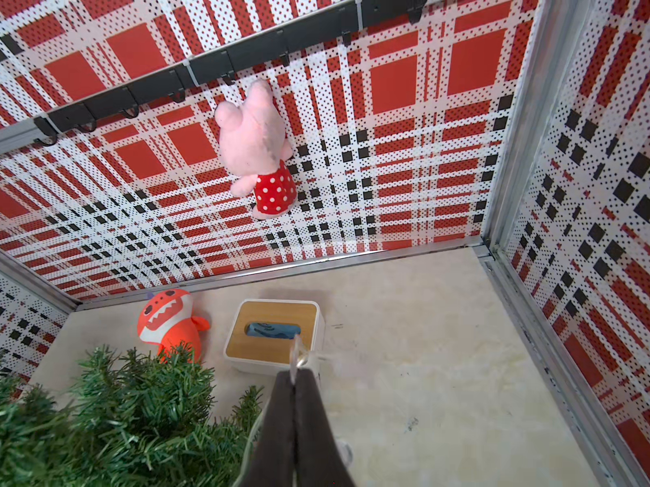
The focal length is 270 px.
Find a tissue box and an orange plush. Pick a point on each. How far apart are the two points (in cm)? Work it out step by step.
Tissue box: at (255, 354), depth ≈ 51.0 cm
Orange plush: at (168, 327), depth ≈ 58.7 cm
Difference across the image ≈ 19.8 cm
Depth difference = 58.7 − 51.0 = 7.7 cm
Distance = √(difference across the image² + depth difference²) = √(19.8² + 7.7²) = 21.2 cm
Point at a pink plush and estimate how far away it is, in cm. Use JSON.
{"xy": [255, 146], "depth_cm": 40.3}
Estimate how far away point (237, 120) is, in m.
0.387
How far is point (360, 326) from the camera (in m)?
0.550
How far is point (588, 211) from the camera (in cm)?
37.8
